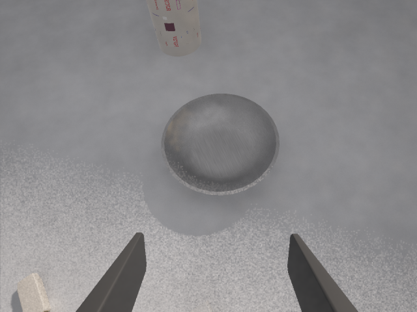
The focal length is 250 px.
So how far away from us is the spot at pixel (x=47, y=279) in this picture? Tell me briefly. -> Estimated at 21.3 cm.
how far away is the plug near (x=32, y=294) from the camera in this shot
Answer in a sentence. -> It's roughly 20.0 cm from the lens.
ok so the spot at pixel (x=276, y=299) and the spot at pixel (x=296, y=191), which one is further away from the camera in this shot
Answer in a sentence. -> The spot at pixel (x=296, y=191) is deeper.
